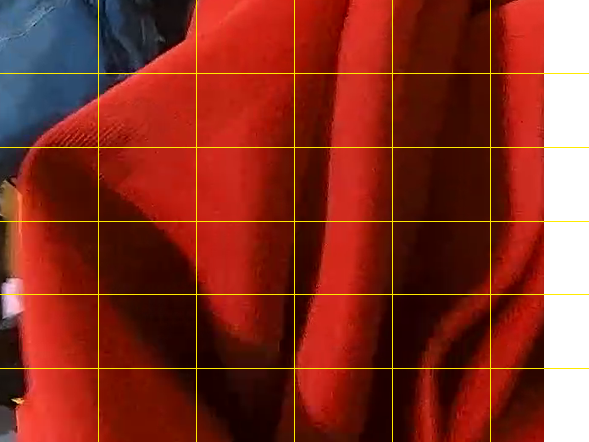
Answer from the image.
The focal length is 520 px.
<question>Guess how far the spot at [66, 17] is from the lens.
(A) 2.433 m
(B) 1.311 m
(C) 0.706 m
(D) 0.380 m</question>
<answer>(D) 0.380 m</answer>
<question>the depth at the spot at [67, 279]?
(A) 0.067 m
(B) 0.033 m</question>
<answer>(A) 0.067 m</answer>
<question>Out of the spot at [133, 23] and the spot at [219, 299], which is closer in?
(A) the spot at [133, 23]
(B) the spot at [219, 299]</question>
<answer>(B) the spot at [219, 299]</answer>
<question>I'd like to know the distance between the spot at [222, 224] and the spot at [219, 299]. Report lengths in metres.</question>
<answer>0.011 m</answer>
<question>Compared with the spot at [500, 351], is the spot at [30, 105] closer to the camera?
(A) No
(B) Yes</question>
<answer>(A) No</answer>
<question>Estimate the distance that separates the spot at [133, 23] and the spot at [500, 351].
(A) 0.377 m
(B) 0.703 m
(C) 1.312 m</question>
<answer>(A) 0.377 m</answer>
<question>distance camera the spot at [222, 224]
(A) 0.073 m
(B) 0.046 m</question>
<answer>(A) 0.073 m</answer>
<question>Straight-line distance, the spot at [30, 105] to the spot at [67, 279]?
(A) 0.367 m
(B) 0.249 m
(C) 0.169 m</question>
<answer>(A) 0.367 m</answer>
